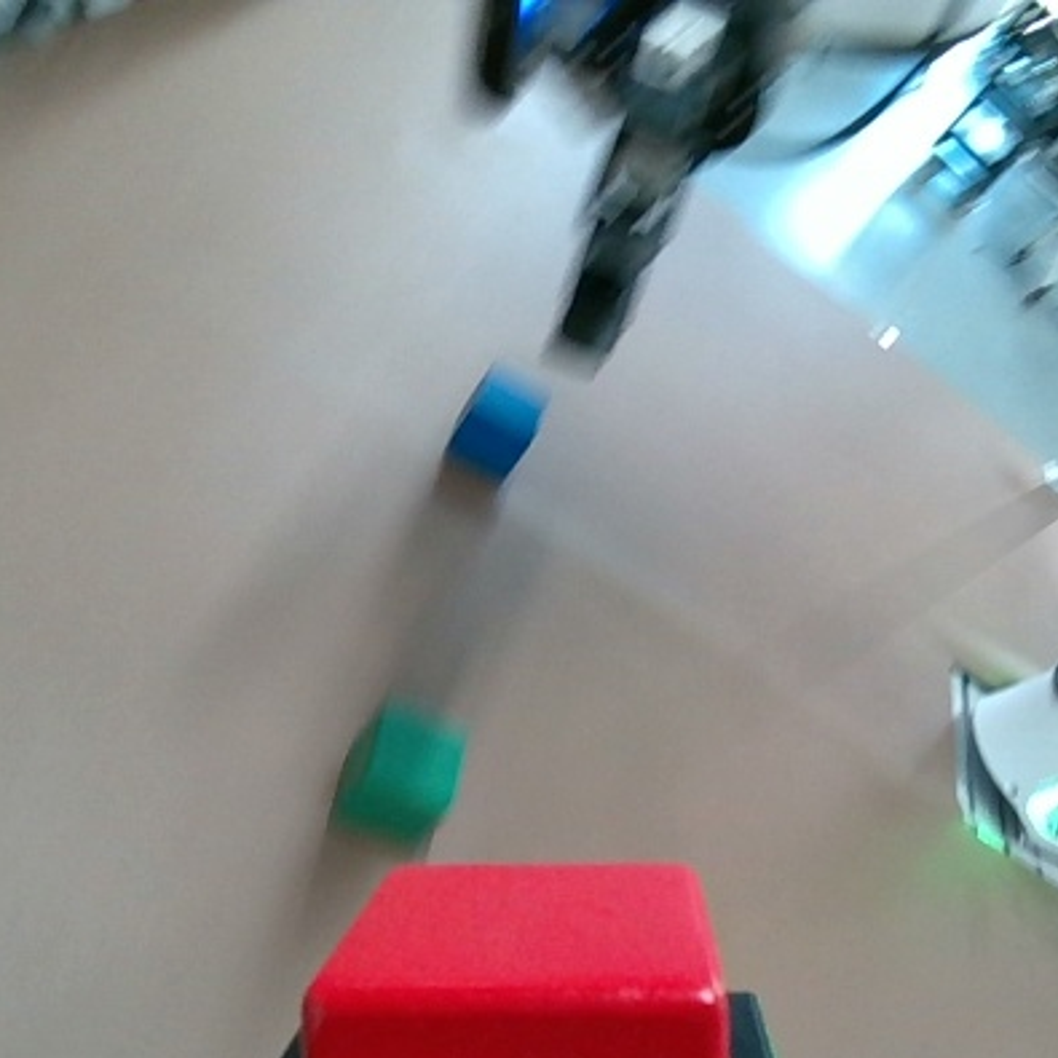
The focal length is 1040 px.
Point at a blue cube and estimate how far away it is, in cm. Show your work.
Location: (496, 424)
Edge pixels: (468, 407), (532, 439)
Size in the image = sqrt((532 - 468)^2 + (439 - 407)^2) = 72 px
Actual size: about 5.2 cm
Distance from the camera = focal length * actual size / size in the image = 1040 * 5.2 / 72 = 75.1 cm
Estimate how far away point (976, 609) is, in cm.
113.1
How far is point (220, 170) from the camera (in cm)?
82.0
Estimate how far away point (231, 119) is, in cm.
86.8
